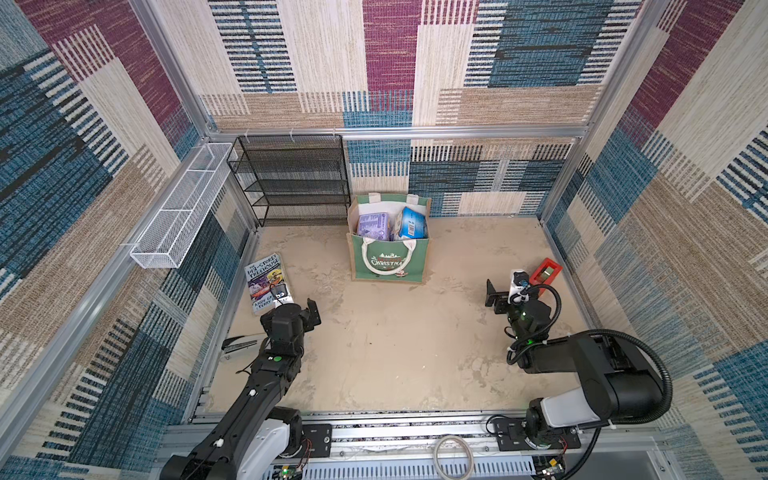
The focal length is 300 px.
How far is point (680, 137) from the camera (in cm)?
67.6
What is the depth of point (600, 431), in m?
0.726
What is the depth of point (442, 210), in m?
1.249
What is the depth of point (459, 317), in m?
0.960
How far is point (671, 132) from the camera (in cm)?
69.7
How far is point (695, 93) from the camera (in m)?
0.641
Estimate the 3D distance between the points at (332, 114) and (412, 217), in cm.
39.8
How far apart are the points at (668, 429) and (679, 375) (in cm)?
15.2
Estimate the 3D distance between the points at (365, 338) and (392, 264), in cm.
24.0
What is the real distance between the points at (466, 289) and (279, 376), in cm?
65.7
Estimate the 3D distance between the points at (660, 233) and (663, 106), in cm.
29.8
